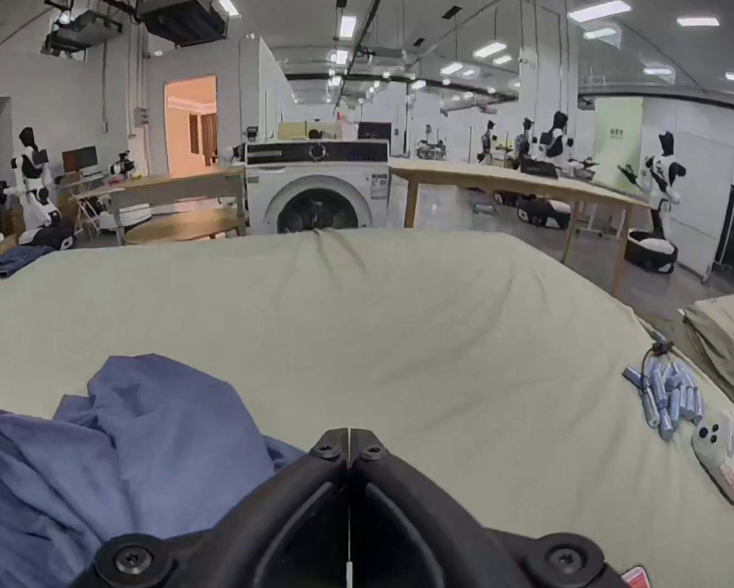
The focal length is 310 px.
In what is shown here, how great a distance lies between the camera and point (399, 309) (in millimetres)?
489

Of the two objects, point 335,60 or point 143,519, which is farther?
point 335,60

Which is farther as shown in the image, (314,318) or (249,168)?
(249,168)

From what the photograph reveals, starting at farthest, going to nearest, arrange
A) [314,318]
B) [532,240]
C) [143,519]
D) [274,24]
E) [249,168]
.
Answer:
[274,24] → [532,240] → [249,168] → [314,318] → [143,519]

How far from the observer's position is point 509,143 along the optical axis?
230.85 inches

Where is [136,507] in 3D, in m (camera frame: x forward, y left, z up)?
(0.171, 0.189, -0.179)

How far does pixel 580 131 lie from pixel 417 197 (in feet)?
20.345

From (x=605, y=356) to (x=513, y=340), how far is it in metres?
0.162

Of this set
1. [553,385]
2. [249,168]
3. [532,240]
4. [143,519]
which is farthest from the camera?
[532,240]

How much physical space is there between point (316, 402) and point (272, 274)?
13.84 inches

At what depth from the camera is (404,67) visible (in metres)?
6.815

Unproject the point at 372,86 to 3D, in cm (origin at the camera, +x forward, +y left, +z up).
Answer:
(674.8, -21.4, 521.0)

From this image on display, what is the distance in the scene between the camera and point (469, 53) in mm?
6479

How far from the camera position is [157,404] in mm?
264

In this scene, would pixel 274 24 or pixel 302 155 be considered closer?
pixel 302 155

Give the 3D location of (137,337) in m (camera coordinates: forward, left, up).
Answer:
(0.384, 0.344, -0.066)

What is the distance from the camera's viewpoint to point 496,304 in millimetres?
520

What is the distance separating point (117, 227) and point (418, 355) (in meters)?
1.827

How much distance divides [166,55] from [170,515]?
7.130 meters

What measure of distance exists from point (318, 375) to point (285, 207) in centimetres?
104.1

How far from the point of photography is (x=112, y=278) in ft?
1.875

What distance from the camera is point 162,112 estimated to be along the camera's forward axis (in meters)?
4.525

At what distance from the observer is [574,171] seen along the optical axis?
3334 millimetres
